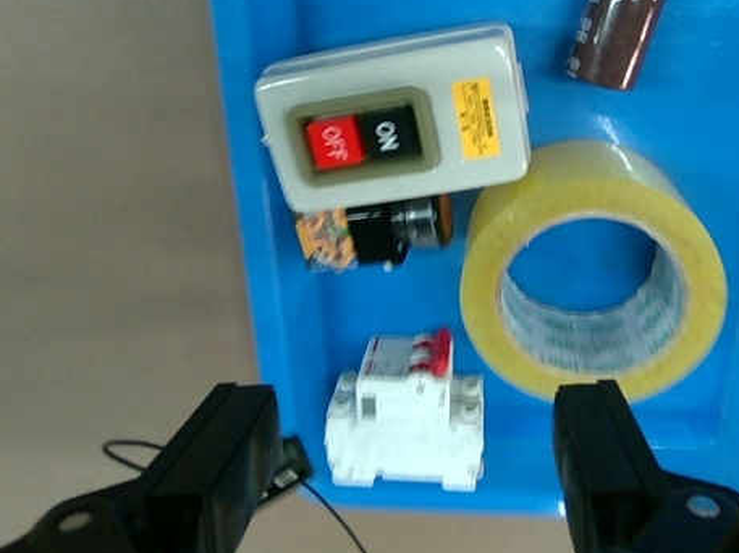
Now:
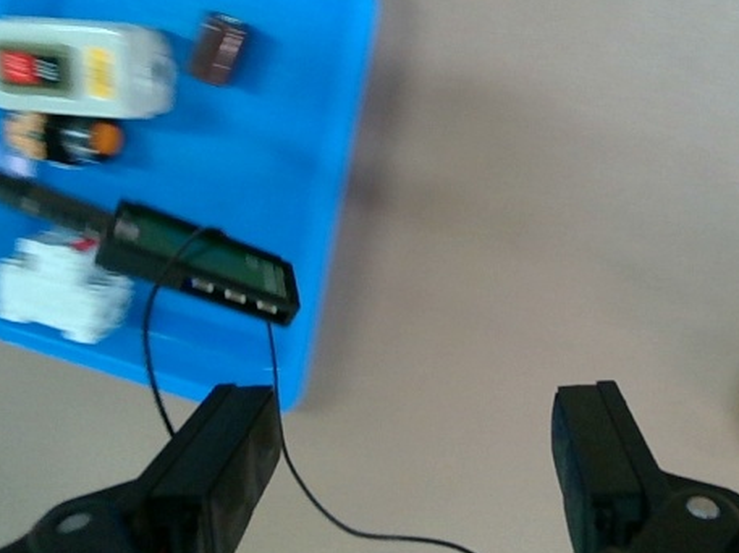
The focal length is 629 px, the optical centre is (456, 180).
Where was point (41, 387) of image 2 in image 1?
[369, 529]
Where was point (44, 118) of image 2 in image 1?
[358, 205]
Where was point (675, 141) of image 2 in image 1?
out of view
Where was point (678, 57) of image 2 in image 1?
out of view
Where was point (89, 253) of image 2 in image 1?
[447, 370]
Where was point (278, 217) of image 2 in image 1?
hidden
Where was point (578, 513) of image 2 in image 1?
on the gripper
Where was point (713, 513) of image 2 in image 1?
on the gripper
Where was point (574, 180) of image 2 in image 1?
out of view
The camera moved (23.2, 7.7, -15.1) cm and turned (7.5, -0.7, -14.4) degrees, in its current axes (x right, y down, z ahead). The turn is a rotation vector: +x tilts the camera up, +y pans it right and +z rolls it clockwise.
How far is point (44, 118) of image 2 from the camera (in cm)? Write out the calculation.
Match in image 1: (358, 205)
Lens distortion: small
Without the rotation = (358, 205) rotated by (-7.5, 0.7, 14.4) degrees = (351, 263)
Disparity in x = 351 - 44 = 307 px
Pixels from centre = 351 - 456 = -105 px
Depth = (focal length * move right - pixels from centre * move ahead) / disparity = (629 * 23.2 - (-105) * (-15.1)) / 307 = (14592.8 - 1585.5) / 307 = 13007.3 / 307 = 42.4 cm
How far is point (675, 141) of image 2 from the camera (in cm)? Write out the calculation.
Match in image 1: out of view, so can't triangulate
Depth ≈ 39.9 cm
